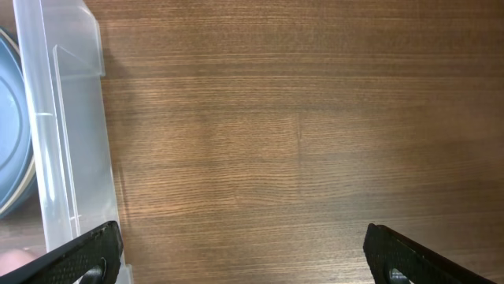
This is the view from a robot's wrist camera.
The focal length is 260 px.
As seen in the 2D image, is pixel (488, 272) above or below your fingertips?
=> Below
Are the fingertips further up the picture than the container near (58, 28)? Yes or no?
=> No
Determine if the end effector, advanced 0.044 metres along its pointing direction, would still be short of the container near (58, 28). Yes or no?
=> Yes
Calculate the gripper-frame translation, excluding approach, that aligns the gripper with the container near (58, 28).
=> Left 0.126 metres, then up 0.069 metres
